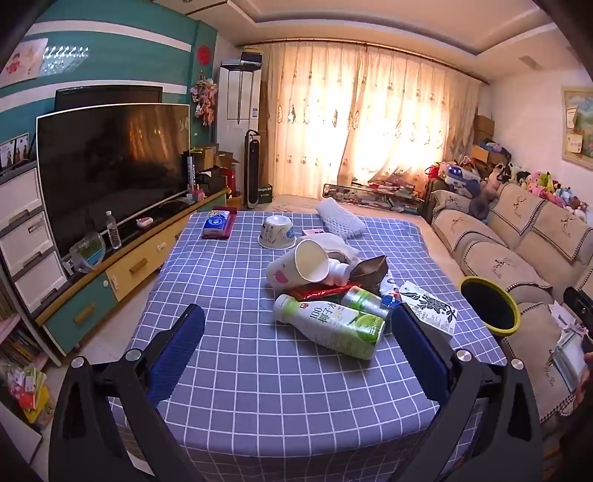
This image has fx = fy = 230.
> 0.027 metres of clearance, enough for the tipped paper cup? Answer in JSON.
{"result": false}
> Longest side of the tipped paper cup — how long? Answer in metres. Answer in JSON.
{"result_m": 0.102}
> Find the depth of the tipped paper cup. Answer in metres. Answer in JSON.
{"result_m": 0.326}
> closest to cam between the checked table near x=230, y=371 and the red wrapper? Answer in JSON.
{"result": "checked table"}
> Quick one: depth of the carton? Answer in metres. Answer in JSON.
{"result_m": 0.310}
